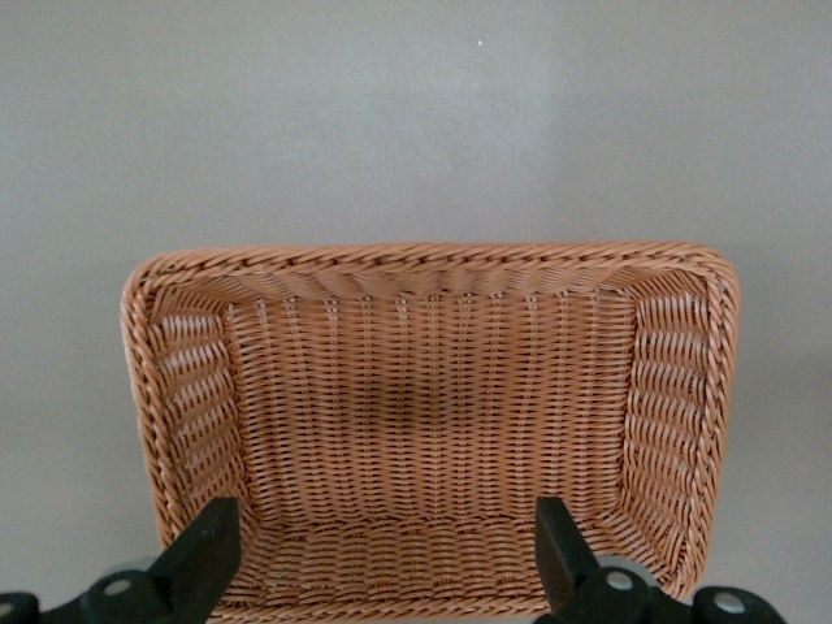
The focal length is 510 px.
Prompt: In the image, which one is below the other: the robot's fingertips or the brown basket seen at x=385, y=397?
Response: In the image, the robot's fingertips are below the brown basket seen at x=385, y=397.

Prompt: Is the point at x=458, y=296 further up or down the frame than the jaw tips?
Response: The point at x=458, y=296 is further up in the frame.

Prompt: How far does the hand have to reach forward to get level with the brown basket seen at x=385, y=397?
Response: Roughly 18.2 centimetres ahead of the tips.

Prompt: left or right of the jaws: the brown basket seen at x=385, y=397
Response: My answer: left.

